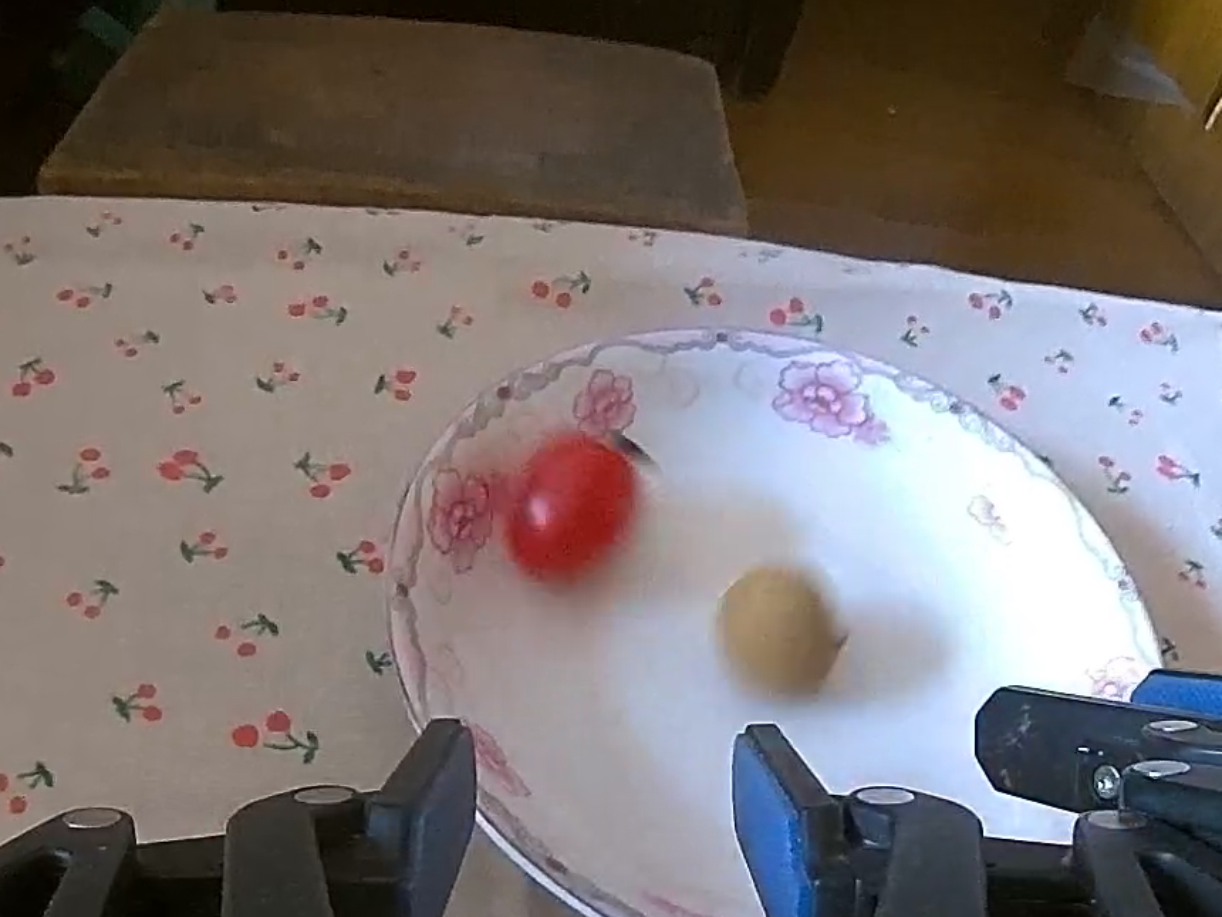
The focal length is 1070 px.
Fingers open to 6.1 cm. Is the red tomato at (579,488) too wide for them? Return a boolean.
false
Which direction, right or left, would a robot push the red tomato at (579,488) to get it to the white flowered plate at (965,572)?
right
